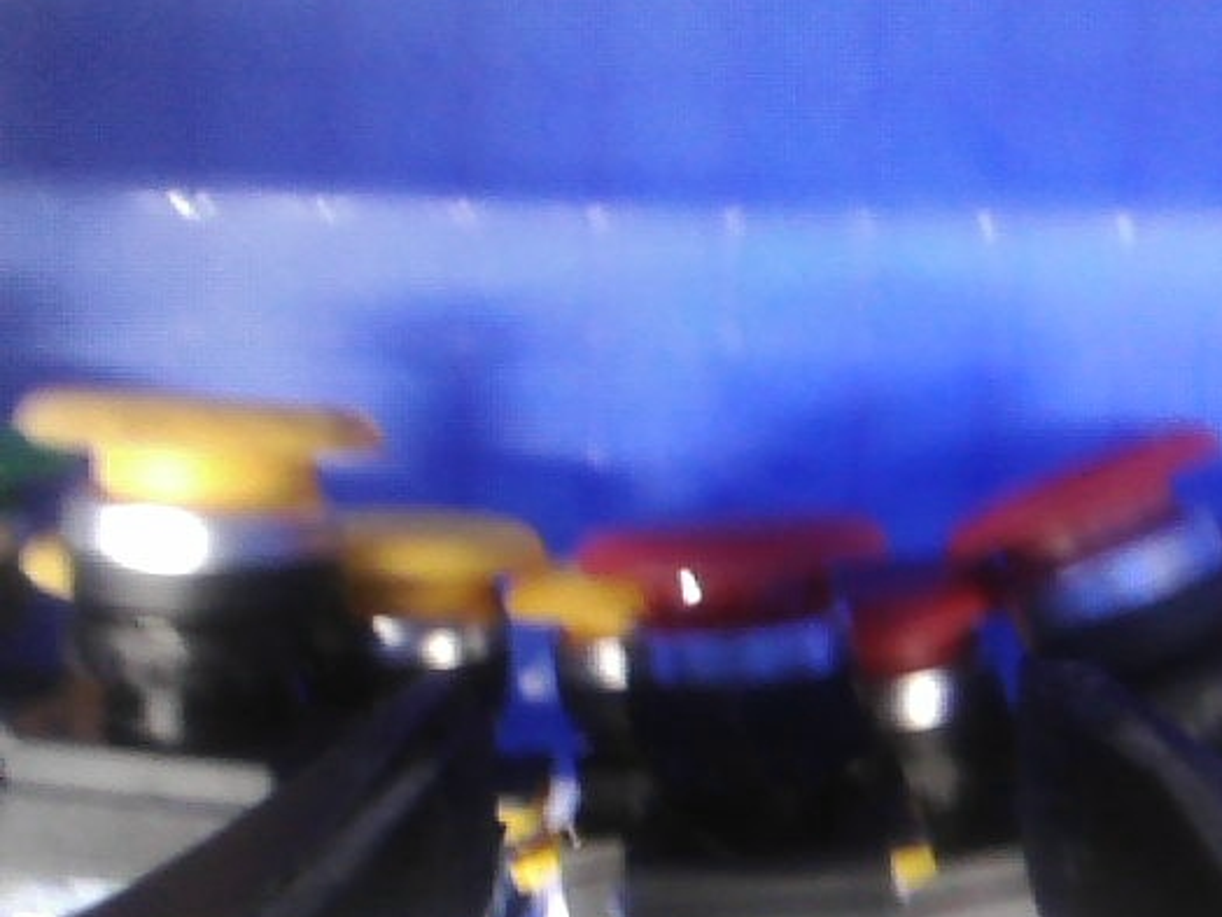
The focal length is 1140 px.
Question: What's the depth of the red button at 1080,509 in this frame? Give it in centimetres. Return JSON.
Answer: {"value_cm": 14.2}

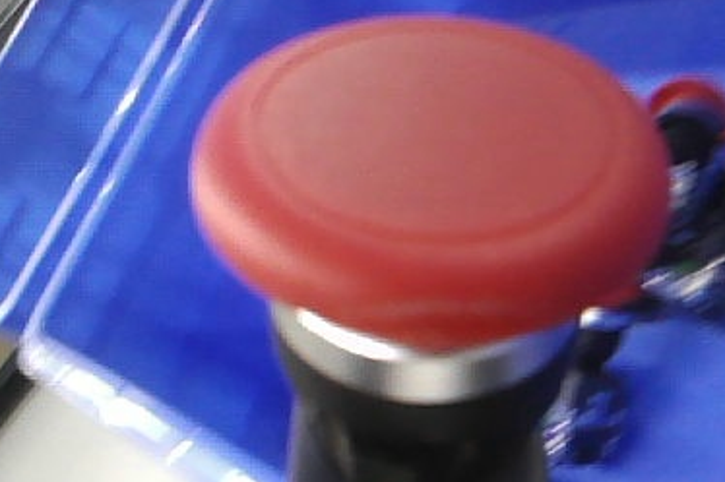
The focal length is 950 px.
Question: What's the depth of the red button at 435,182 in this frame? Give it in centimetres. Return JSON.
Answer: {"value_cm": 7.1}

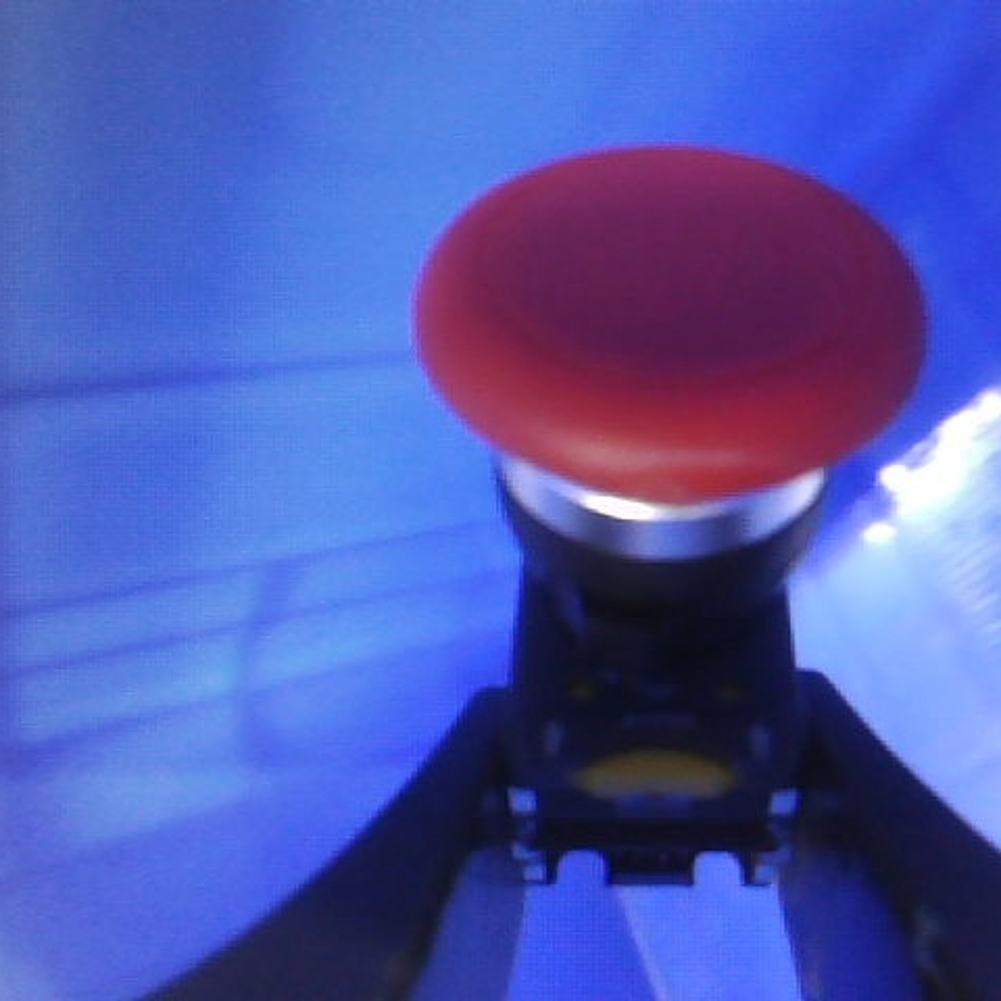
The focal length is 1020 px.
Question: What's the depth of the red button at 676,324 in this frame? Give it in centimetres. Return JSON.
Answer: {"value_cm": 7.2}

